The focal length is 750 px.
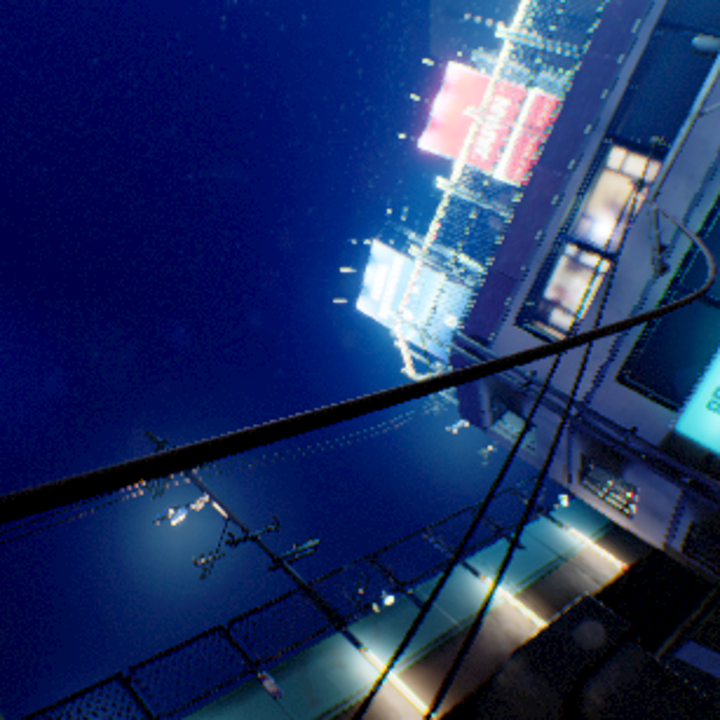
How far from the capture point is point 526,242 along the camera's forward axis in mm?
21686

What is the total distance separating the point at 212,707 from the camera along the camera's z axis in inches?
547

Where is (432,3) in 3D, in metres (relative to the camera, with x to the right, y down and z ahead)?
(6.63, -35.90, 76.43)

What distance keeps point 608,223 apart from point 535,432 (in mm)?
6229

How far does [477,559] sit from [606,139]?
11.5m

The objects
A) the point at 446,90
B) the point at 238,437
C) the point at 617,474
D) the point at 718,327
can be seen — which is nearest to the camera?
the point at 238,437

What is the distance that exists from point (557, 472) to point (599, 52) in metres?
11.9

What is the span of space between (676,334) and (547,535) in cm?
728

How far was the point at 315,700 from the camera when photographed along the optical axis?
15062 millimetres

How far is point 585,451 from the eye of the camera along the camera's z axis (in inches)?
861

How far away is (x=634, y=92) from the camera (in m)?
20.2

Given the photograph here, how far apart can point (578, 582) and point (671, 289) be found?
843 centimetres

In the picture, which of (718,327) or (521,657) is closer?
(521,657)

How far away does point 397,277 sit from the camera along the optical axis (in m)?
25.9

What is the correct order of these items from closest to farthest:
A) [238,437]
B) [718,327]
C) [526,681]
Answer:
[238,437] → [526,681] → [718,327]

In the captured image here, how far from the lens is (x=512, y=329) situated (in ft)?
72.9

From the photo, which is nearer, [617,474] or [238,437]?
[238,437]

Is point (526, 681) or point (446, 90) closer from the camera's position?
point (526, 681)

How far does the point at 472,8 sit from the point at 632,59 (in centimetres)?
6087

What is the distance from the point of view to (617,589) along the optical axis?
25.2 m

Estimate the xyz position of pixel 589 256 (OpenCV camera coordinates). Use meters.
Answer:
(5.84, -2.80, 21.36)

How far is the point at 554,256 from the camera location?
71.9ft

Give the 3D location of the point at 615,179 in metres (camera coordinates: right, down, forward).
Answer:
(6.32, -4.71, 20.75)
